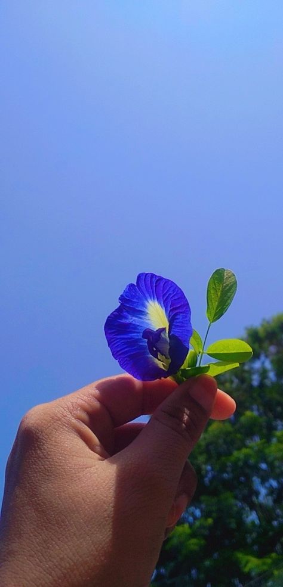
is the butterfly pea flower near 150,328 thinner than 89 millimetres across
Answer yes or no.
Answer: Yes.
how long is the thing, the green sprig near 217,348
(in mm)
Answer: 45
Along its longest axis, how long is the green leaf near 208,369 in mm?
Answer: 25
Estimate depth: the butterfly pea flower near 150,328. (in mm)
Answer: 336
